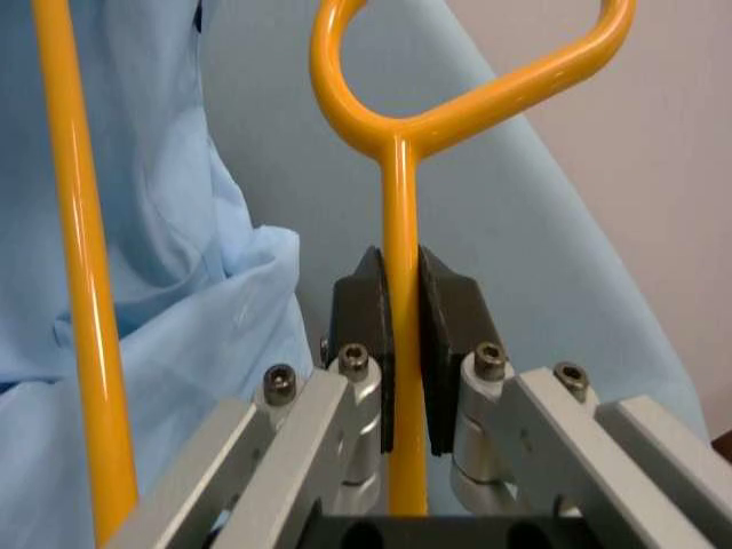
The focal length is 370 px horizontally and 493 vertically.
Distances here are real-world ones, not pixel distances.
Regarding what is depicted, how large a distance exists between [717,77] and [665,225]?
167 millimetres

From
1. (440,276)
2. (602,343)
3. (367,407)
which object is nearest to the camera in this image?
(367,407)

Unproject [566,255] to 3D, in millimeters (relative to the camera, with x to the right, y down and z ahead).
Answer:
(275, -22, 494)

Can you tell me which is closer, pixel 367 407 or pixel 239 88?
pixel 367 407

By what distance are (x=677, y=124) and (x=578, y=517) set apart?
695 millimetres

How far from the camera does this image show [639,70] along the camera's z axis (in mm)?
555

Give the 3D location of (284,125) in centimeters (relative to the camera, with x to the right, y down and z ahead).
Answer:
(-11.9, -17.3, 55.9)

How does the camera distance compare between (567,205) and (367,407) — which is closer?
(367,407)

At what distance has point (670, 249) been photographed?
580 mm

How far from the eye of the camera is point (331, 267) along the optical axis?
22.23 inches

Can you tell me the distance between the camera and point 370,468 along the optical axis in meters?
0.091

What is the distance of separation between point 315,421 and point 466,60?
20.58 inches

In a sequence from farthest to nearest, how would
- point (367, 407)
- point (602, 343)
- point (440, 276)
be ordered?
point (602, 343) > point (440, 276) > point (367, 407)

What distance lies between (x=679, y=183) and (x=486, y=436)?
0.680 metres

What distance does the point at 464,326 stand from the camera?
9.4 centimetres

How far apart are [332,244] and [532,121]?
366mm

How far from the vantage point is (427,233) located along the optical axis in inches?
20.74

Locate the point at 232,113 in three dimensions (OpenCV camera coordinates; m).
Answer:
(-0.203, -0.192, 0.575)

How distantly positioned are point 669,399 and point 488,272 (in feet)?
0.812

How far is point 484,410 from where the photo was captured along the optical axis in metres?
0.081

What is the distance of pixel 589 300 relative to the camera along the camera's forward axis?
49.1cm

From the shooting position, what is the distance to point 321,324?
1.846 ft

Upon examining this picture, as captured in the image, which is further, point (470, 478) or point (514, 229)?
point (514, 229)
